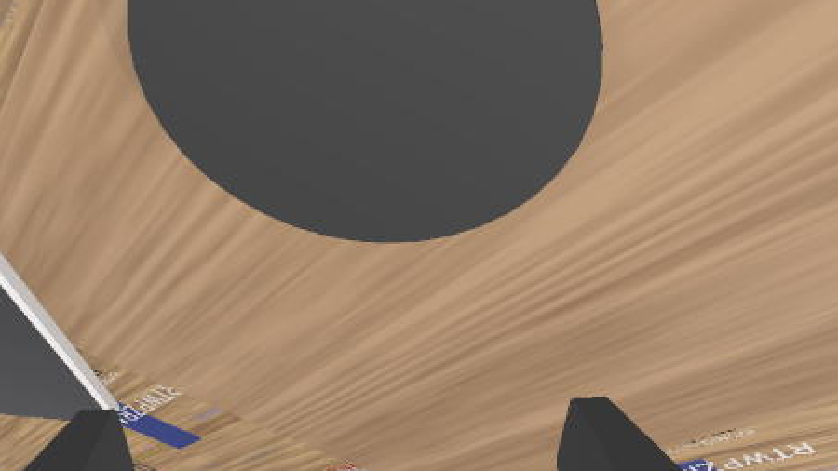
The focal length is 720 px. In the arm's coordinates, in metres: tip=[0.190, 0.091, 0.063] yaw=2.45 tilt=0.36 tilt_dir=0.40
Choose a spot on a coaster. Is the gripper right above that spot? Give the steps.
Coaster: at (367, 47)
Where the gripper would land: (407, 64)
Gap right in the image ≈ -0.008 m
Gap up in the image ≈ 0.004 m
Image right, in the arm's axes = (cos(yaw), sin(yaw)) = (cos(2.45), sin(2.45)) = (-0.770, 0.638)
Image up, in the arm's axes = (-sin(yaw), cos(yaw)) = (-0.638, -0.770)
Move = gap right × image right + gap up × image up = -0.008 × (-0.770, 0.638) + 0.004 × (-0.638, -0.770) = (0.004, -0.008) m
Goal = tip + move = (0.190, 0.091) + (0.004, -0.008) = (0.194, 0.083) m
Distance to move = √(0.004² + (-0.008)²) = 0.009 m
Lined up (within 0.02 m)? 0.009 < 0.02, so yes
